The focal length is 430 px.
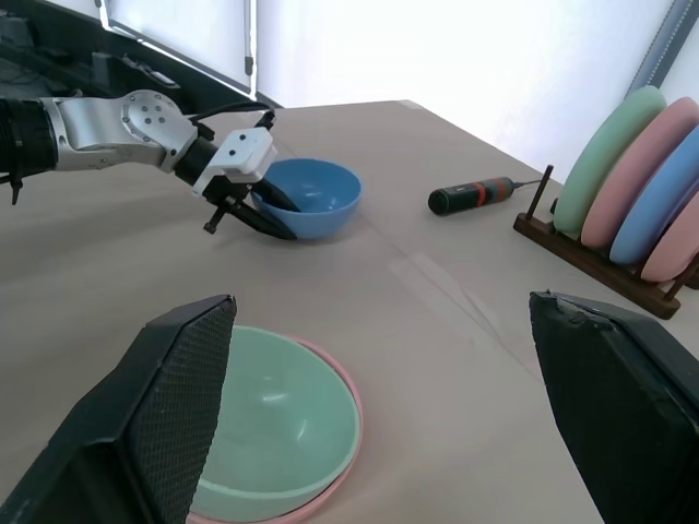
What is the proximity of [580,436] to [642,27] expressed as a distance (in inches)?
38.59

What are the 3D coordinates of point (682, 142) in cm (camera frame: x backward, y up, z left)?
(-41.7, 11.8, -33.3)

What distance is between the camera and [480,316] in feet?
1.414

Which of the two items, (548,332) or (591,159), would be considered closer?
(548,332)

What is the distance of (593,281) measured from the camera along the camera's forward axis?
515mm

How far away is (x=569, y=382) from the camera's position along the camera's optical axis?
82 mm

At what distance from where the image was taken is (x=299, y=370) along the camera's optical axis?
0.306 m

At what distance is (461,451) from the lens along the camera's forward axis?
0.312 m

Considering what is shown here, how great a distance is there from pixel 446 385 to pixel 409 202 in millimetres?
302

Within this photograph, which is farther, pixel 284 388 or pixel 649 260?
pixel 649 260

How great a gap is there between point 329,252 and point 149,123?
0.218 metres

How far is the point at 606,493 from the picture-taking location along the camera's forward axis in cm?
7.2

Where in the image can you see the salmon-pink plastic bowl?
(359, 420)

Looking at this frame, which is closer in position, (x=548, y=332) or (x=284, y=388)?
(x=548, y=332)

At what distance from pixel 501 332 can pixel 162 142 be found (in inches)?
14.43

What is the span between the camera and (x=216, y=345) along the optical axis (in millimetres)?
89

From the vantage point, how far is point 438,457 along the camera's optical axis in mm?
306

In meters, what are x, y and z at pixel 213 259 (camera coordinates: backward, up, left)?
(-0.440, 0.003, 0.133)
